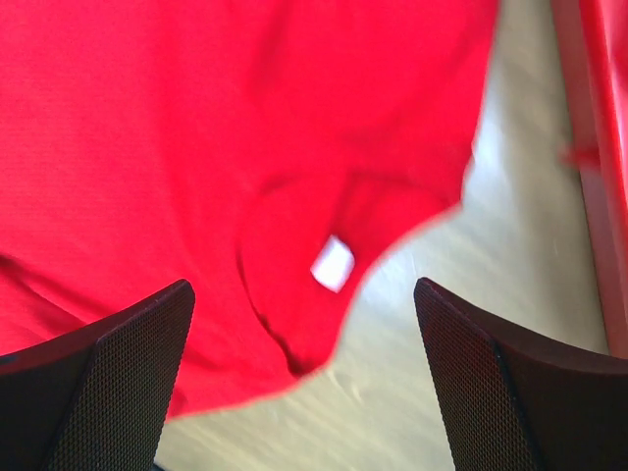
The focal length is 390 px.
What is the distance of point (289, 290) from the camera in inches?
10.14

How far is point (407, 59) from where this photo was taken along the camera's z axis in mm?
204

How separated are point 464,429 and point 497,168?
0.161 meters

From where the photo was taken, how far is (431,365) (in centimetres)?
13.2

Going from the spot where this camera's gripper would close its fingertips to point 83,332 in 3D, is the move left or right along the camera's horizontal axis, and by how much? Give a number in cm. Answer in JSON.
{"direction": "left", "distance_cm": 5.2}

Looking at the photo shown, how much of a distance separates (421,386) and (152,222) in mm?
219

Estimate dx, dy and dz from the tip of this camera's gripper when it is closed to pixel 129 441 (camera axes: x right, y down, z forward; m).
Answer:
(-0.043, 0.033, -0.050)

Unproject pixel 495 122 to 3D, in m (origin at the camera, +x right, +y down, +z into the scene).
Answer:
(0.098, -0.064, 0.211)

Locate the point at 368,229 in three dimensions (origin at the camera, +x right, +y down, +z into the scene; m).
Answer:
(0.032, -0.005, 0.241)

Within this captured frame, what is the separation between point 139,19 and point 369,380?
0.893 ft

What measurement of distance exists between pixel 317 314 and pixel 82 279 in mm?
171

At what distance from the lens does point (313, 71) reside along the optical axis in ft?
0.691

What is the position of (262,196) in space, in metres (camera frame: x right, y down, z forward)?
(-0.033, -0.025, 0.237)

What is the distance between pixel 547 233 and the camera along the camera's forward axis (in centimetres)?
22.8

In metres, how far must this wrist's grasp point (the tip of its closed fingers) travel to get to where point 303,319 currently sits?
0.122

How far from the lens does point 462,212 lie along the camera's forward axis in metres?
0.230

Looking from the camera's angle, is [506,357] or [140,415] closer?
[506,357]

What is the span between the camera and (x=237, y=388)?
29.7 centimetres

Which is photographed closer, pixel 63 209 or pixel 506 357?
pixel 506 357

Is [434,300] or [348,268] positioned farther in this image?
[348,268]

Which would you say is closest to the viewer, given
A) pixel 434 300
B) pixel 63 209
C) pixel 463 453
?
pixel 463 453

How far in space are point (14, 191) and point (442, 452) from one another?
0.364m

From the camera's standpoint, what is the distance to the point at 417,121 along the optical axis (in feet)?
0.706

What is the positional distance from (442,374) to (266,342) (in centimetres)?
17.6

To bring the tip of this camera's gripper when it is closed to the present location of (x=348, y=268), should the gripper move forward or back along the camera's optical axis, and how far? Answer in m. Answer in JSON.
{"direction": "forward", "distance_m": 0.102}

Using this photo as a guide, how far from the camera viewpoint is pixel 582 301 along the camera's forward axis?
0.240 m

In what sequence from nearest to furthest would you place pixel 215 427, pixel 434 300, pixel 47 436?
pixel 47 436 < pixel 434 300 < pixel 215 427
